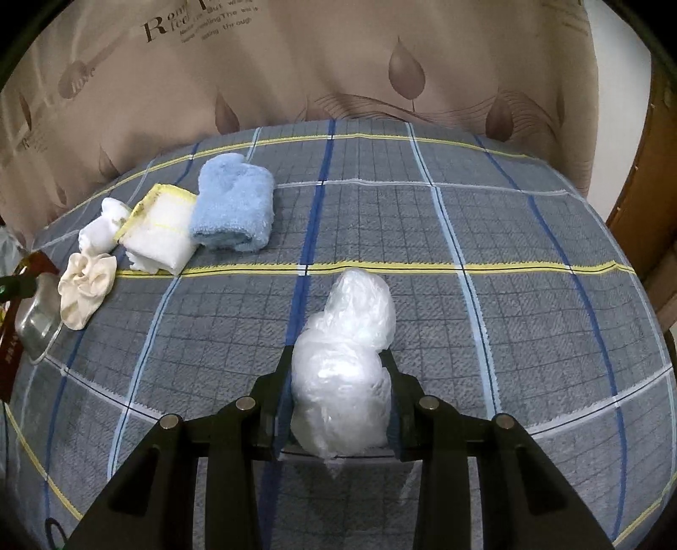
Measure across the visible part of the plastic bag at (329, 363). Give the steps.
Real size ≈ 3.5 cm
Edge pixels: (292, 361), (382, 366)
Apparent size = √((382 - 292)² + (366 - 361)²) = 90 px
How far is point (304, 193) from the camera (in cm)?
22.6
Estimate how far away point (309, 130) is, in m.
0.301
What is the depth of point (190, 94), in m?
0.264
